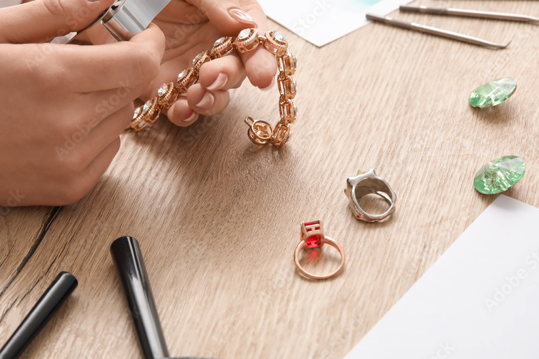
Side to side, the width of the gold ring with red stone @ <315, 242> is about 2cm.
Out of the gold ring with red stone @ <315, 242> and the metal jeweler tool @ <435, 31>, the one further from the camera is the metal jeweler tool.
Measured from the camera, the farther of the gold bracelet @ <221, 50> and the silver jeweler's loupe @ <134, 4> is the gold bracelet.
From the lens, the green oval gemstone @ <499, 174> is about 29cm away.
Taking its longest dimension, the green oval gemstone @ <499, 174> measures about 2cm.
